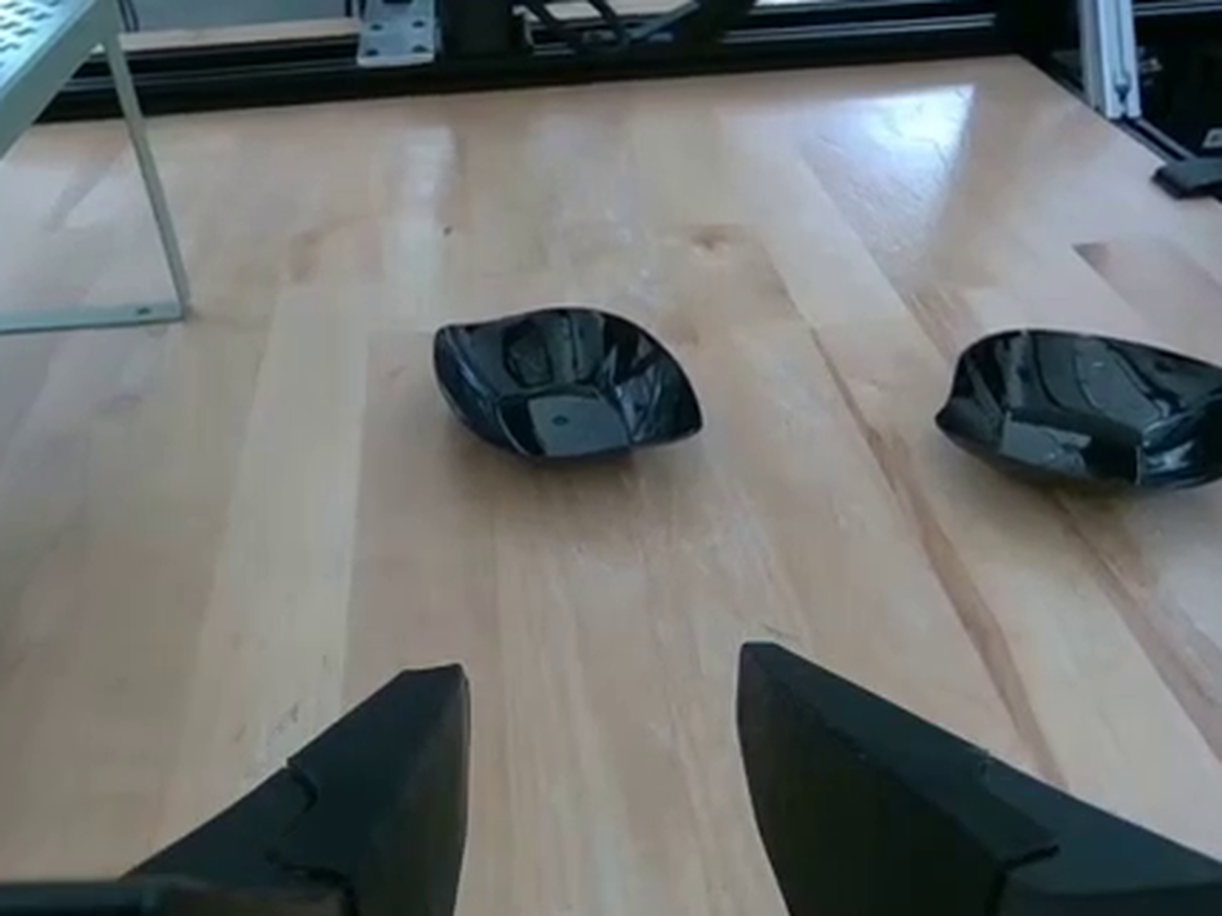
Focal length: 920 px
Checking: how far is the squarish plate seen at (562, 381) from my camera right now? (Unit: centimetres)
It's roughly 34.4 centimetres from the lens.
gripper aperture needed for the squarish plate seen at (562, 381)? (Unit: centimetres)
Just about 8.5 centimetres.
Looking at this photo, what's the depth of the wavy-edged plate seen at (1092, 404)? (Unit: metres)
About 0.305 metres.
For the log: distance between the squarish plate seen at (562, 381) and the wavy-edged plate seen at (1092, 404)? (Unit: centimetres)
roughly 18.0 centimetres
